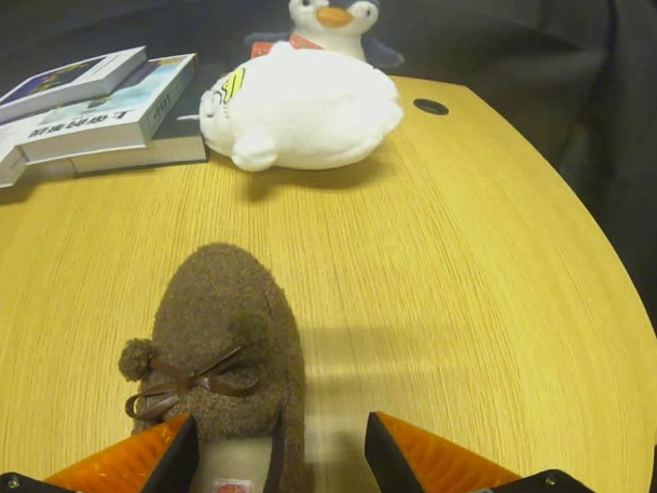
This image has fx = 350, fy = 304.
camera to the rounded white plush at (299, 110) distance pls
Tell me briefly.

Estimated at 11.0 inches.

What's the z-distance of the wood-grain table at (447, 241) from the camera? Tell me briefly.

Roughly 11.5 inches.

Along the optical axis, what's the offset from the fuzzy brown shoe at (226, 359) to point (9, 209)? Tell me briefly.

About 5.9 inches further away.

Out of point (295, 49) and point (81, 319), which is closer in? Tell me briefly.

Point (81, 319) is closer to the camera.

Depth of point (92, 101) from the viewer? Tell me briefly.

The depth is 12.7 inches.

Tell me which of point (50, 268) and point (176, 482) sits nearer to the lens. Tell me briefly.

Point (176, 482), by the look of it.

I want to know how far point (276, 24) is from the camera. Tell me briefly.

Depth: 21.6 inches.

